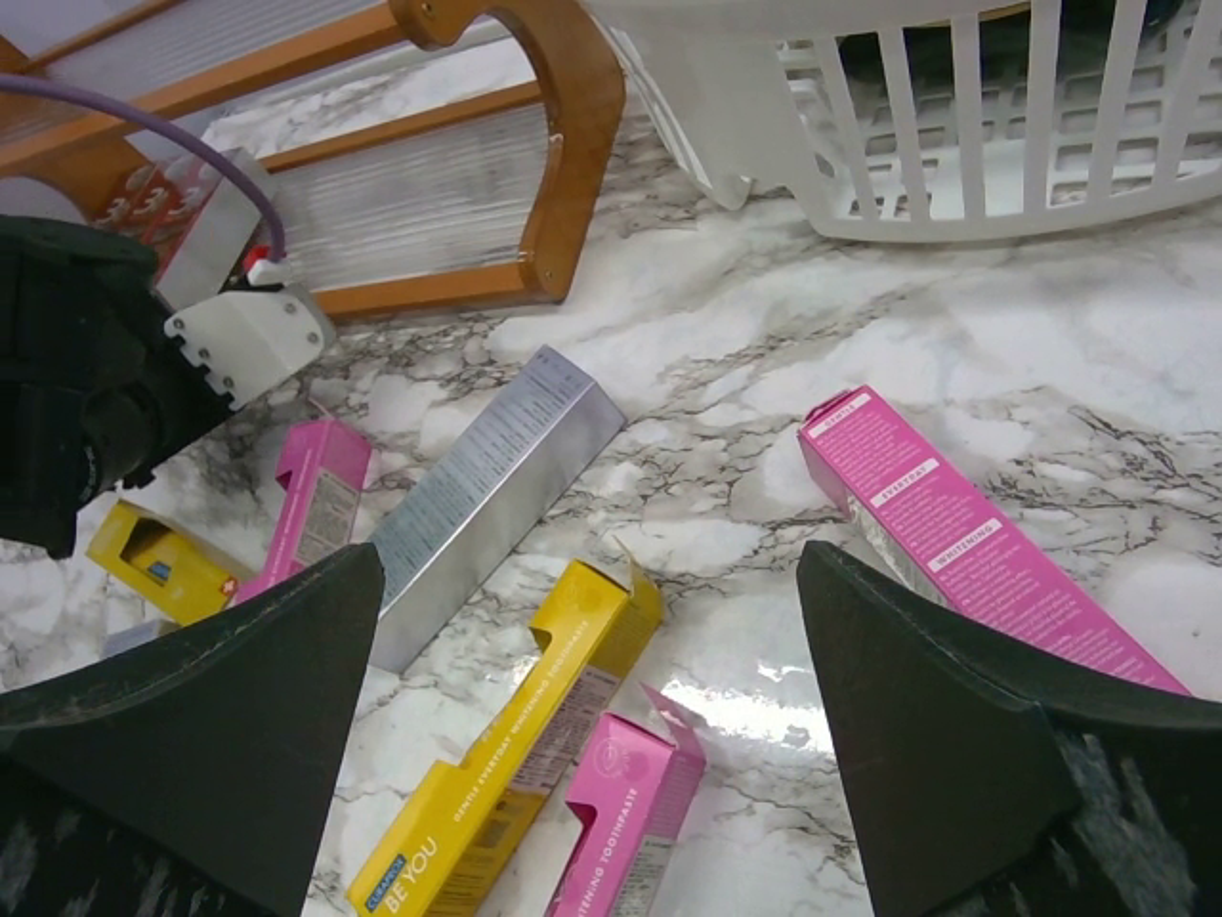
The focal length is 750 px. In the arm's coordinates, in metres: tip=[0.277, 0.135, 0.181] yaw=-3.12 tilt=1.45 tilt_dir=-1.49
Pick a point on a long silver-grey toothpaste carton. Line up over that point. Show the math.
Long silver-grey toothpaste carton: at (548, 421)
Spot straight below the gripper: (788, 732)
Error right in the image ≈ -0.083 m
Error up in the image ≈ 0.139 m
Image right, in the arm's axes = (cos(yaw), sin(yaw)) = (cos(-3.12), sin(-3.12)) = (-1.000, -0.022)
Image up, in the arm's axes = (-sin(yaw), cos(yaw)) = (0.022, -1.000)
Move = error right × image right + error up × image up = -0.083 × (-1.000, -0.022) + 0.139 × (0.022, -1.000) = (0.086, -0.137) m
Goal = tip + move = (0.277, 0.135) + (0.086, -0.137) = (0.363, -0.002) m
Length of the move = √(0.086² + (-0.137)²) = 0.162 m
Lined up before the move (within 0.02 m)? 0.162 ≥ 0.02, so no
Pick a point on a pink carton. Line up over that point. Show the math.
Pink carton: at (634, 784)
Spot straight below the gripper: (788, 732)
Error right in the image ≈ -0.047 m
Error up in the image ≈ -0.019 m
Image right, in the arm's axes = (cos(yaw), sin(yaw)) = (cos(-3.12), sin(-3.12)) = (-1.000, -0.022)
Image up, in the arm's axes = (-sin(yaw), cos(yaw)) = (0.022, -1.000)
Move = error right × image right + error up × image up = -0.047 × (-1.000, -0.022) + (-0.019) × (0.022, -1.000) = (0.047, 0.020) m
Goal = tip + move = (0.277, 0.135) + (0.047, 0.020) = (0.324, 0.155) m
Length of the move = √(0.047² + 0.020²) = 0.051 m
Lined up before the move (within 0.02 m)? 0.051 ≥ 0.02, so no
